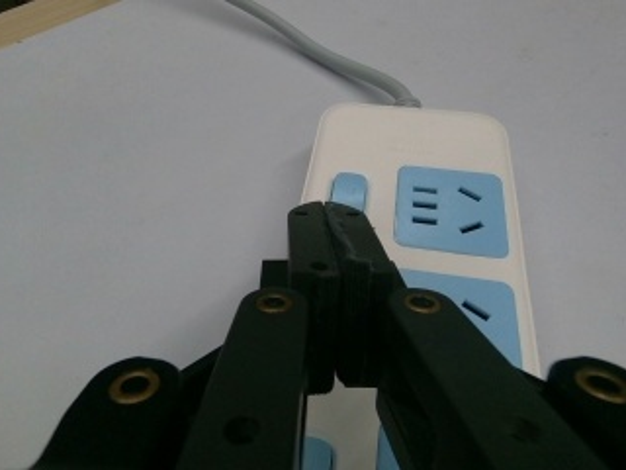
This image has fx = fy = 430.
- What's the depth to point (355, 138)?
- Approximately 0.161 meters.
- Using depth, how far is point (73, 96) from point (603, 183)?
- Estimated: 0.262 meters.
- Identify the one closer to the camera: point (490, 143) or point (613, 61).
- That would be point (490, 143).
